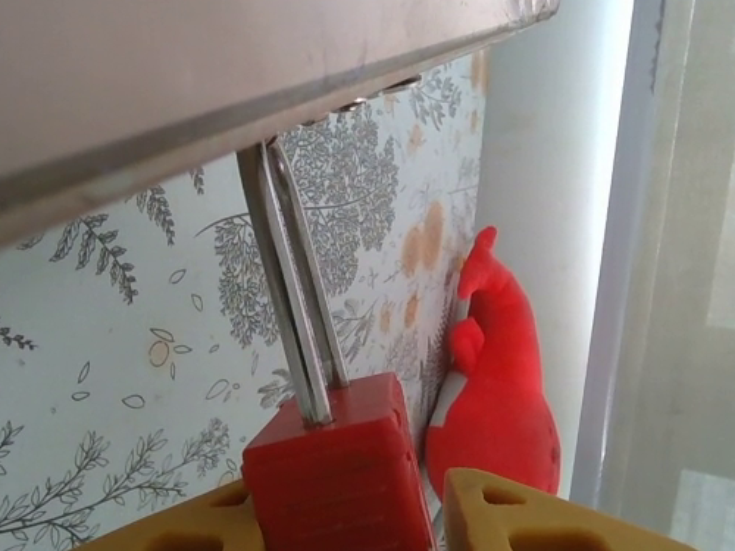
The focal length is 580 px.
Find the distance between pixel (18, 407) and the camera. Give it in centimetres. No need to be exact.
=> about 12 centimetres
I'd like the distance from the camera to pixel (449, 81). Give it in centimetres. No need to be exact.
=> about 38 centimetres
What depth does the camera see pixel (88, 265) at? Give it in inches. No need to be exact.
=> about 5 inches
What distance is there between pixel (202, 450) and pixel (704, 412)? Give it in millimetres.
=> about 562 millimetres
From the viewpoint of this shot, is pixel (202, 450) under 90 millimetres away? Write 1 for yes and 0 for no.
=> 0
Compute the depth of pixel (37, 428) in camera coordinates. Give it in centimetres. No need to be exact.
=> about 12 centimetres
